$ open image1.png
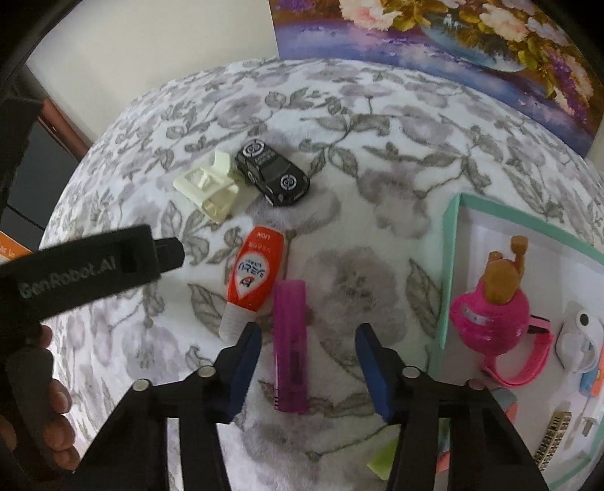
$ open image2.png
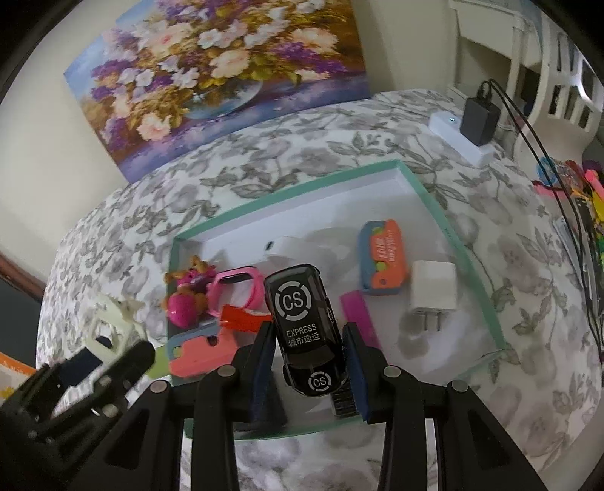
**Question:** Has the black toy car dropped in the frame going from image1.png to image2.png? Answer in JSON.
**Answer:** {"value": "yes"}

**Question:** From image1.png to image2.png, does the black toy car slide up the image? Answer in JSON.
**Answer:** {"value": "no"}

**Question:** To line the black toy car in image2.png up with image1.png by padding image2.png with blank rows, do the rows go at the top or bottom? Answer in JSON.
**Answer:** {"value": "bottom"}

